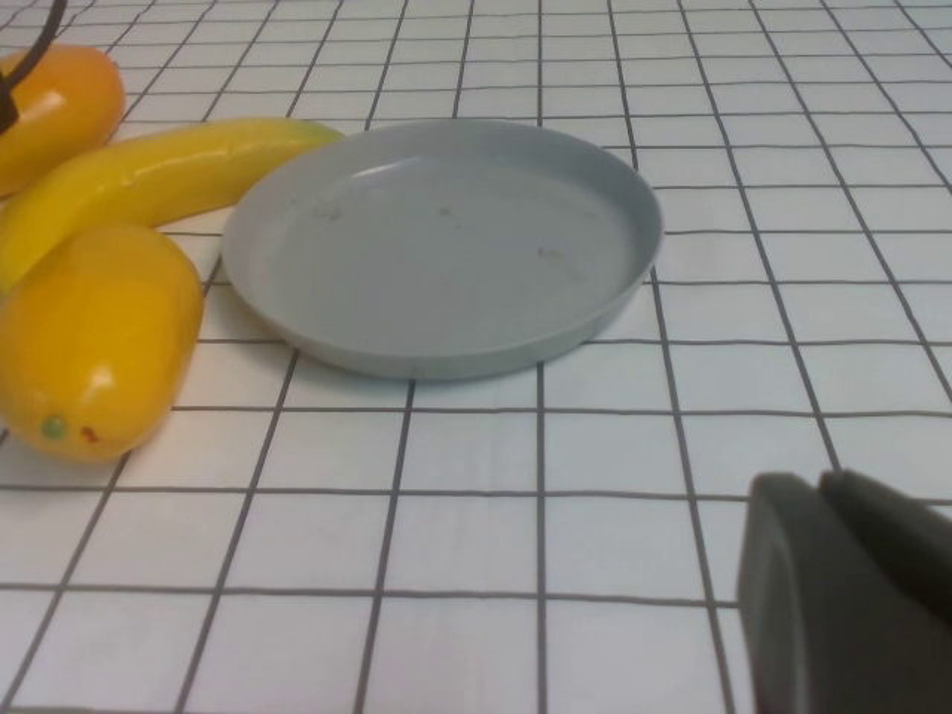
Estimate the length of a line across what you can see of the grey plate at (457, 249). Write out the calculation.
Actual span ≈ 18.9 cm
Edge pixels: (223, 249), (658, 249)
Span in pixels = 658 − 223 = 435 px
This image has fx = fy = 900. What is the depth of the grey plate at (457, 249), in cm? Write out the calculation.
Depth = focal length × actual span / span in pixels = 900 × 18.9 / 435 = 39.1 cm
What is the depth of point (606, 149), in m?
0.490
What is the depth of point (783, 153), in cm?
47.5
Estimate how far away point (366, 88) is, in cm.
56.4
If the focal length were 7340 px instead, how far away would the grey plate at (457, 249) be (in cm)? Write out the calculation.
Depth = focal length × actual span / span in pixels = 7340 × 18.9 / 435 = 318.9 cm
